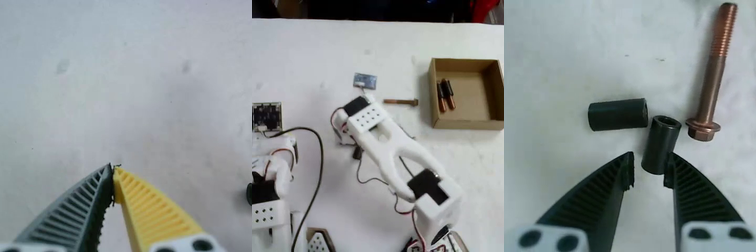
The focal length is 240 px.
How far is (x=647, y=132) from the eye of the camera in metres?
0.15

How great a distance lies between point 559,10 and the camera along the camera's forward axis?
13.6 centimetres

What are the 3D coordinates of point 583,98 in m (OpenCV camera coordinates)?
(-0.029, -0.017, 0.152)

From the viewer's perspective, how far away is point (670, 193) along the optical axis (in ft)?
0.55

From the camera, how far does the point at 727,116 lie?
14.3 centimetres

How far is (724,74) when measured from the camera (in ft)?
0.44

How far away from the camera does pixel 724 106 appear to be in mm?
141

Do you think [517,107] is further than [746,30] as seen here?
Yes

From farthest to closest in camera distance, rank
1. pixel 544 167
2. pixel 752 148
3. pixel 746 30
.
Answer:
pixel 544 167 > pixel 752 148 > pixel 746 30

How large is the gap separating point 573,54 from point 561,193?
10.2cm

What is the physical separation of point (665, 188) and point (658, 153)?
0.04m

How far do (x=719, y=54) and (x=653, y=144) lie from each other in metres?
0.06

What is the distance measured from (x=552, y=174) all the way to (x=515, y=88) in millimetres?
64

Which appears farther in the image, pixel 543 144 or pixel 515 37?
pixel 543 144

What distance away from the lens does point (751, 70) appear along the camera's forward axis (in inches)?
5.19

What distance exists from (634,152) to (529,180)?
83mm

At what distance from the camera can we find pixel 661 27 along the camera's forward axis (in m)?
0.13

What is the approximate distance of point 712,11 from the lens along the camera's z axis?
12.5cm

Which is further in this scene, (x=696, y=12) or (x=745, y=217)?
(x=745, y=217)

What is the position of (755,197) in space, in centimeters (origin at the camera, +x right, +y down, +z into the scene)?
(8.8, 5.0, 16.1)

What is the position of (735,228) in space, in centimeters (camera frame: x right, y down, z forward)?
(3.4, 3.3, 7.5)

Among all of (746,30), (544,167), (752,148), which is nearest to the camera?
(746,30)

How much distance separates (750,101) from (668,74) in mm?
52
